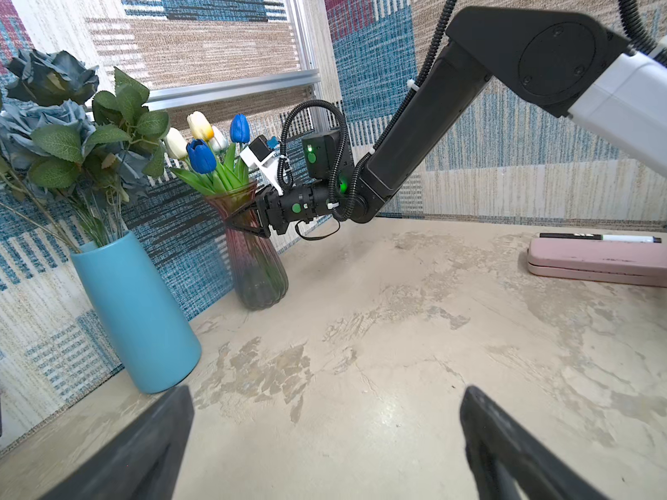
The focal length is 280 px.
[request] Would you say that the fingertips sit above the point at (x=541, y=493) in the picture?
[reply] Yes.
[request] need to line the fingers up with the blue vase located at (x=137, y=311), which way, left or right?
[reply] Left.
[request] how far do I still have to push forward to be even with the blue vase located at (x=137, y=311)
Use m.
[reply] Roughly 0.237 meters.
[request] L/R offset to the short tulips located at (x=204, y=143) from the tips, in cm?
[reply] Left by 18.2 centimeters.
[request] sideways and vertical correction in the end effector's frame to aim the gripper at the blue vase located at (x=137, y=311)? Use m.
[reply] Left by 0.243 meters, down by 0.158 meters.
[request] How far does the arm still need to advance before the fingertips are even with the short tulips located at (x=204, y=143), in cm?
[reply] Roughly 40.5 centimeters.
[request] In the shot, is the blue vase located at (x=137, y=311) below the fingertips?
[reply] No.
